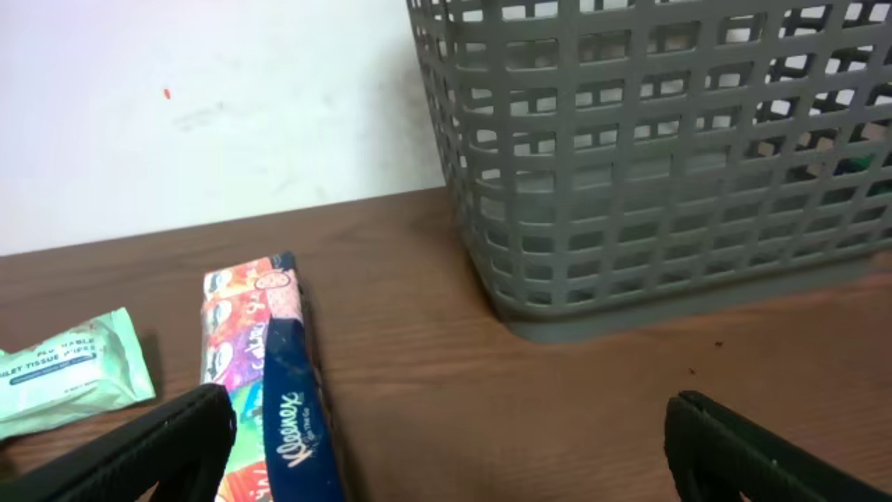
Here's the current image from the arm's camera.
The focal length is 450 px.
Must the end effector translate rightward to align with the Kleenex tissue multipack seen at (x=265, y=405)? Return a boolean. False
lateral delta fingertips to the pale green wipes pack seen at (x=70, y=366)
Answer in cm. Left: 26.2 cm
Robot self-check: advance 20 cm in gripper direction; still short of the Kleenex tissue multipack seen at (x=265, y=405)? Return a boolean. False
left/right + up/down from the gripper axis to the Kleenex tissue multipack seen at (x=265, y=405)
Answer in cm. Left: 9.9 cm, down: 11.1 cm
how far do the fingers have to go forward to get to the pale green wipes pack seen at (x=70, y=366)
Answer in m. 0.173 m
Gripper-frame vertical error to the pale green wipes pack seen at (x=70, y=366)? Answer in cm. Down: 13.6 cm
